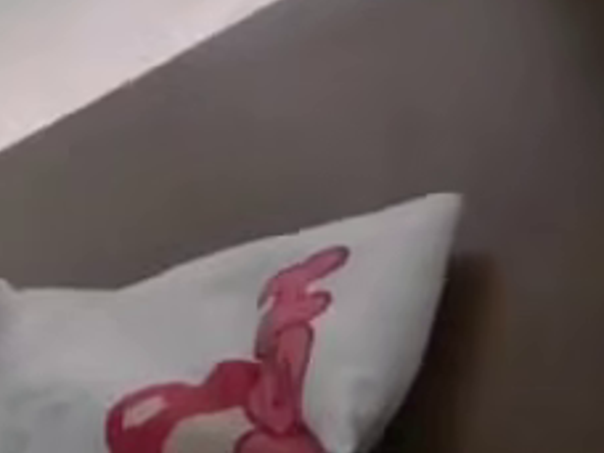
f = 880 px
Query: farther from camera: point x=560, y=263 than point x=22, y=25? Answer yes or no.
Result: no
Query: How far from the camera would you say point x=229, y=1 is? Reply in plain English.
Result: From the viewpoint of this photo, point x=229, y=1 is 807 mm away.
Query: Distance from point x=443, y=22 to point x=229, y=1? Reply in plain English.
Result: Going straight from point x=229, y=1 to point x=443, y=22 covers 417 mm.
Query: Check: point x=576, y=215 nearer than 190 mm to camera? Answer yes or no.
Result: no
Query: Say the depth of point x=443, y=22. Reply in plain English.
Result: In this image, the depth of point x=443, y=22 is roughly 427 mm.
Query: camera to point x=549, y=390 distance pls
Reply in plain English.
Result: Relative to the camera, point x=549, y=390 sits at a depth of 226 mm.
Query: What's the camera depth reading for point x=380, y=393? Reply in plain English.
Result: Point x=380, y=393 has a depth from the camera of 248 mm.
